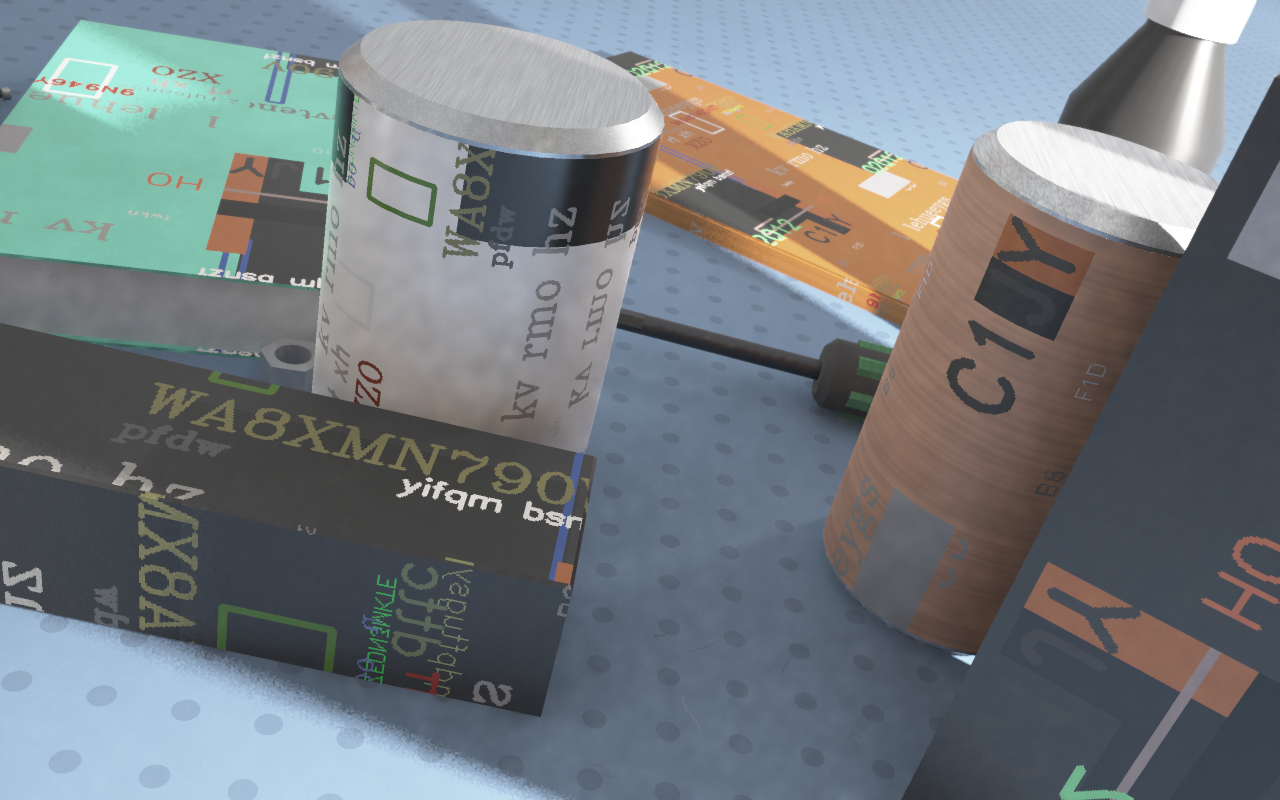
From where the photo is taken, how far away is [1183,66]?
369 mm

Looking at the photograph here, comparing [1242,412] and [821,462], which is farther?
[821,462]

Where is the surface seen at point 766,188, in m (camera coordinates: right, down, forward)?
(0.057, -0.095, 0.524)

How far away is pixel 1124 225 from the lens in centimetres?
23.6

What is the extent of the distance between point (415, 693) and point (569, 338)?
0.281 feet

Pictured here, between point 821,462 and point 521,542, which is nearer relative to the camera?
point 521,542

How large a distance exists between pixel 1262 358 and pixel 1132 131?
222 mm

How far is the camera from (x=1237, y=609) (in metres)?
0.19

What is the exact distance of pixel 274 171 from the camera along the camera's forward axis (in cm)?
38.9

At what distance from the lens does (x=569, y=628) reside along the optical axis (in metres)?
0.28

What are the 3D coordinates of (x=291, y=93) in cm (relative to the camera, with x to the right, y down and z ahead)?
(-13.4, -11.8, 45.0)

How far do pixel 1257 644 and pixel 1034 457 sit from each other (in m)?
0.08

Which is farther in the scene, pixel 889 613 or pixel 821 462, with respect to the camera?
pixel 821 462

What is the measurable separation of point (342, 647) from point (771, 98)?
1.647ft

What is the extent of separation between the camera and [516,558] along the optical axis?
0.24 m

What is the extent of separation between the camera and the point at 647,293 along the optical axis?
433mm

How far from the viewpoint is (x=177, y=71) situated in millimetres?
443
